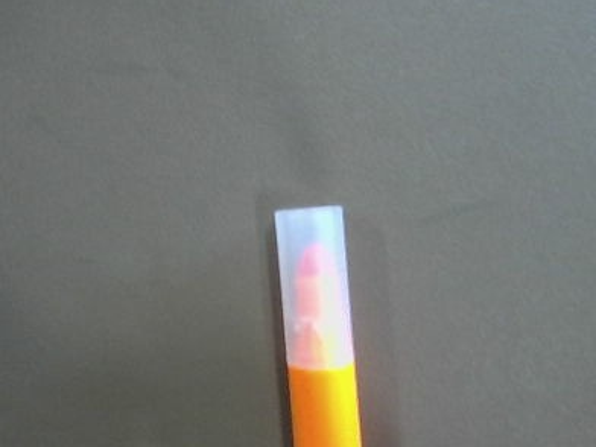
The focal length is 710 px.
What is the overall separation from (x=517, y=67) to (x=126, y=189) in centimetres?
9.7

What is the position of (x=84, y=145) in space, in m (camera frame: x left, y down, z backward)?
(0.050, -0.018, -0.163)

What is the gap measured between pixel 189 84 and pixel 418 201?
0.199 ft

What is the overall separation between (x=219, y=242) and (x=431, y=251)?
50 millimetres

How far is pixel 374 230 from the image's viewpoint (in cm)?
16.9

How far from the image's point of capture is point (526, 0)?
6.75 inches

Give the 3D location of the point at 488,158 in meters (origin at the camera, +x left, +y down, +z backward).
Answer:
(-0.045, -0.015, -0.171)

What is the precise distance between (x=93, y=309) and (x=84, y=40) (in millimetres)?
63

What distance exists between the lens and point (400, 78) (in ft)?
0.555

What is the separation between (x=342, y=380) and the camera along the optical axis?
15.7cm

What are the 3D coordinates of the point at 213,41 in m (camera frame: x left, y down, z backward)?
(0.020, -0.043, -0.165)

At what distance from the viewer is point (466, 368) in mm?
170

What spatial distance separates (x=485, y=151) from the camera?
17.1cm

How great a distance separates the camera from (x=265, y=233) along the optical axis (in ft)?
0.546

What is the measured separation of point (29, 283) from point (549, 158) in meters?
0.126

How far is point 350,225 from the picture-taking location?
0.168 m

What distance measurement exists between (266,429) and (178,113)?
78mm

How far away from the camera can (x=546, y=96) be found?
0.172m
